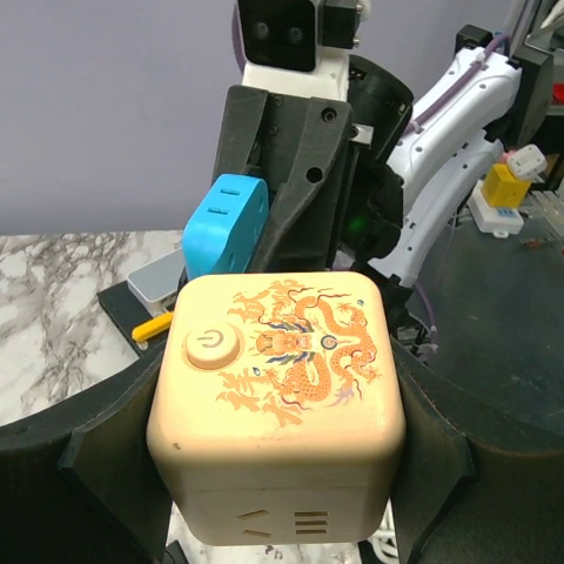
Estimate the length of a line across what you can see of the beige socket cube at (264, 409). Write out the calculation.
True size: about 5.4 cm
Opposite edges: (151, 411), (400, 407)
Apparent size = sqrt((400 - 151)^2 + (411 - 407)^2) = 249 px
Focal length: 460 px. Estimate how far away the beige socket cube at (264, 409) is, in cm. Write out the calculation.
Distance = focal length * true size / apparent size = 460 * 5.4 / 249 = 10.0 cm
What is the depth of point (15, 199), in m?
0.74
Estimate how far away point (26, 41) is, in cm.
58.2
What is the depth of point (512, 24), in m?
0.64
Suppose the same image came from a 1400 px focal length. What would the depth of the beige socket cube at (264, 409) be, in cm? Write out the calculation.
Distance = focal length * true size / apparent size = 1400 * 5.4 / 249 = 30.4 cm
